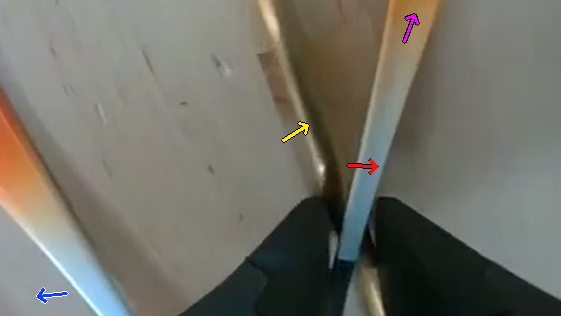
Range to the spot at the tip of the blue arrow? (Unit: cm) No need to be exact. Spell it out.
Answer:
eleven centimetres
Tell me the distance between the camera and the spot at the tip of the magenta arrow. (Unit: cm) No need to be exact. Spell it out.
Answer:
ten centimetres
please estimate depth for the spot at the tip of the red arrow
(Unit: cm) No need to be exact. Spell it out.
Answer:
eleven centimetres
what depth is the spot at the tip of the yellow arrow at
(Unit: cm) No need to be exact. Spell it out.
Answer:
ten centimetres
